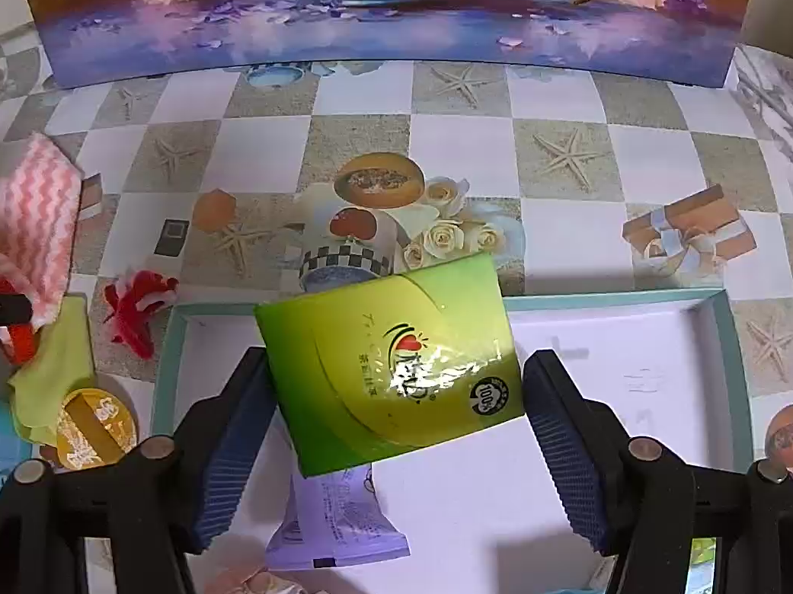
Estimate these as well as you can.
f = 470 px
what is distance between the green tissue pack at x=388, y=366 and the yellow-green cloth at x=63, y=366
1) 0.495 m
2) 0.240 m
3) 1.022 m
2
